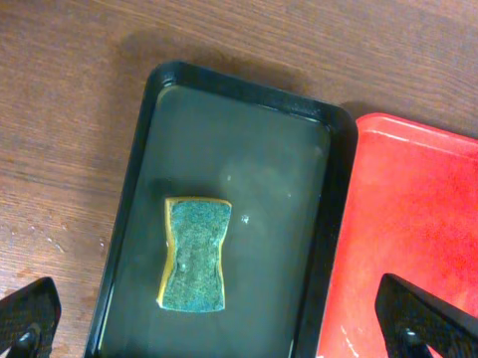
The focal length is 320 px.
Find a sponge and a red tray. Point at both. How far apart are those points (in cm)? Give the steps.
Sponge: pixel (197, 215), depth ≈ 27.1 cm
Red tray: pixel (436, 183), depth ≈ 34.6 cm
Gap across the image ≈ 25.4 cm
Depth gap = 34.6 - 27.1 = 7.5 cm
Total distance = √(gap across the image² + depth gap²) = √(25.4² + 7.5²) = 26.5 cm
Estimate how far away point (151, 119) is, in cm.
28.9
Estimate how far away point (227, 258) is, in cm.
30.0
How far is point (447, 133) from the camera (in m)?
0.338
